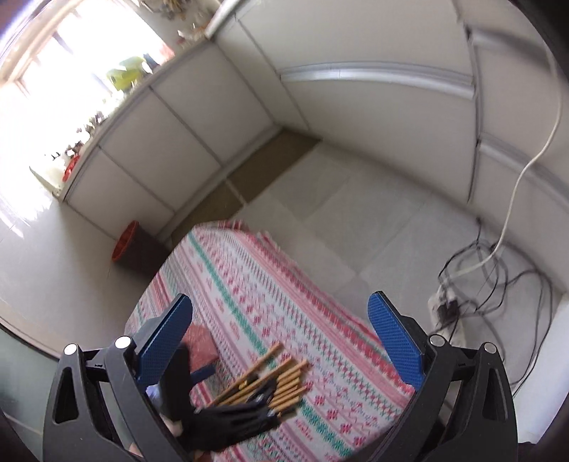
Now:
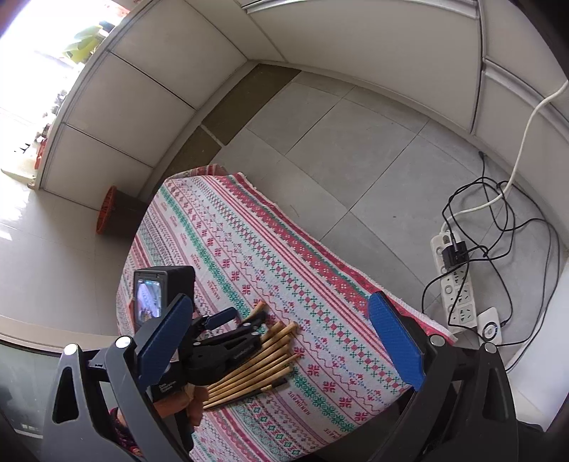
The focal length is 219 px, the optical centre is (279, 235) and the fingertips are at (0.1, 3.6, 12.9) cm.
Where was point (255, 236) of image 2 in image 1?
[277, 289]
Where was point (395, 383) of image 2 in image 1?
[390, 410]
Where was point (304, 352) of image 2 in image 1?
[313, 385]
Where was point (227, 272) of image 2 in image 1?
[250, 316]
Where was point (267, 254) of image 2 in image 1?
[287, 305]
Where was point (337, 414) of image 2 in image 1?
[337, 439]
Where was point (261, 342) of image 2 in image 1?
[274, 376]
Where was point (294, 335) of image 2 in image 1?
[305, 371]
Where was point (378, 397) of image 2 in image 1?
[375, 423]
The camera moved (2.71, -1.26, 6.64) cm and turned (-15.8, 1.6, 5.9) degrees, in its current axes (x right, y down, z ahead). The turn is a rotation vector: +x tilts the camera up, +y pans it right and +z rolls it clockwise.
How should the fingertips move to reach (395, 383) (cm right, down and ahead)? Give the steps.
Match in image 1: (390, 410)
Lens distortion: too large to triangulate
Depth by eye ~ 17.1 cm
Right of the camera ~ 12.5 cm
Down from the camera ~ 16.1 cm
From the fingertips = (right, down, depth) - fingertips = (12.5, 16.1, 17.1) - (0.1, 3.6, 12.9) = (12.4, 12.5, 4.2) cm
Between the fingers? no
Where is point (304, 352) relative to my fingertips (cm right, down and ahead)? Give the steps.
Match in image 1: (313, 385)
Lens distortion: too large to triangulate
Depth by eye ~ 24.0 cm
Right of the camera ~ 3.0 cm
Down from the camera ~ 14.4 cm
From the fingertips = (right, down, depth) - fingertips = (3.0, 14.4, 24.0) - (0.1, 3.6, 12.9) = (2.9, 10.8, 11.1) cm
Between the fingers? no
